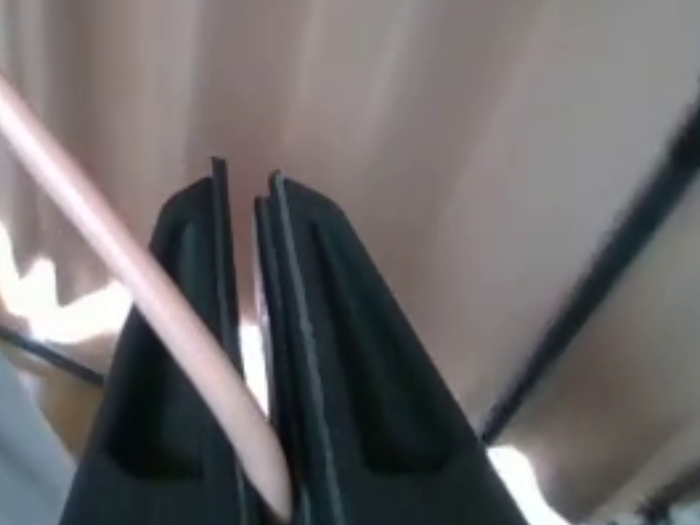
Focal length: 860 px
From where the picture was taken, pixel <271, 94> is about 0.834 m away.
From where the picture was taken, pixel <407, 192> is about 0.899 m away.
From where the picture was taken, pixel <563, 184> is about 0.844 m away.
From where the picture was taken, pixel <627, 14> is about 0.696 m away.
From where the picture was taken, pixel <521, 80> is about 0.765 m away.
From where the picture was taken, pixel <319, 38> is about 0.773 m away.
A straight line from pixel <319, 38> to pixel <271, 94> would be 0.086 m long.
The range from the camera to pixel <393, 96> is 0.805 m.
